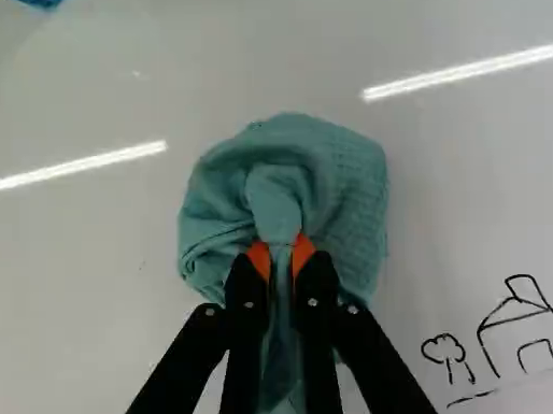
Who's farther from the camera here, the surface at x=265, y=412 or the surface at x=467, y=398?

Of the two, the surface at x=265, y=412 and the surface at x=467, y=398, the farther is the surface at x=467, y=398.

Who's farther from the camera here, the surface at x=126, y=319 or the surface at x=481, y=307?

Of the two, the surface at x=126, y=319 and the surface at x=481, y=307, the farther is the surface at x=126, y=319.

Give me the range from the camera to the surface at x=140, y=94.

In this image, the depth of the surface at x=140, y=94 is roughly 24.2 cm.

From this vantage point, how far off is the surface at x=113, y=68?

The z-distance from the camera to the surface at x=113, y=68 is 24.7 cm.

